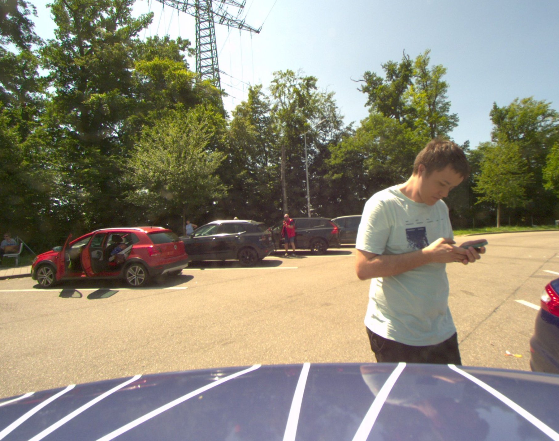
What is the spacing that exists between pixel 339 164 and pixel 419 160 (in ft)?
27.2

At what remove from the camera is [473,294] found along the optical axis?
101 centimetres

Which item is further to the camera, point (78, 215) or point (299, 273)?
point (78, 215)

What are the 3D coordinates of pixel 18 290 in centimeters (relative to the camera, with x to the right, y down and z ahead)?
(-702, 191, 842)

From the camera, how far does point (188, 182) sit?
16437mm

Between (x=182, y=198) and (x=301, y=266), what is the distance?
10.2m

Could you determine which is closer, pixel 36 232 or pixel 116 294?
pixel 116 294

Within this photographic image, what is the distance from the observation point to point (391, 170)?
26.4 metres

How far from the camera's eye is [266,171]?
2468cm

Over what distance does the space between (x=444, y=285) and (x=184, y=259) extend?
315 inches

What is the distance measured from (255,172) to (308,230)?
568 inches

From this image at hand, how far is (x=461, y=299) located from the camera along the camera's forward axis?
3.30 feet

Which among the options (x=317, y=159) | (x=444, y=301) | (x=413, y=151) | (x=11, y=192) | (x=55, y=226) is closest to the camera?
(x=444, y=301)

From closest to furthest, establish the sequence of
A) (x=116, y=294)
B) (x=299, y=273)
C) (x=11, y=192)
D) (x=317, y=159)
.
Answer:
1. (x=116, y=294)
2. (x=299, y=273)
3. (x=11, y=192)
4. (x=317, y=159)

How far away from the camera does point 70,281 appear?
765 cm

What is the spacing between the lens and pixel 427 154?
92.0 feet

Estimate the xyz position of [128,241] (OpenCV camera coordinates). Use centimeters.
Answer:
(-413, 60, 835)

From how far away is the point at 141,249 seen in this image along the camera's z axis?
7.29 meters

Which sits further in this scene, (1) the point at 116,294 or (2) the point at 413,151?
(2) the point at 413,151

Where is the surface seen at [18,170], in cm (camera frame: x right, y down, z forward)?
(-1165, -224, 1406)

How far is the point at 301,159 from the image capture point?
28.8m

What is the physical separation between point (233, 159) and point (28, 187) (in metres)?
14.8

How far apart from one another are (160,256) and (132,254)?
62cm
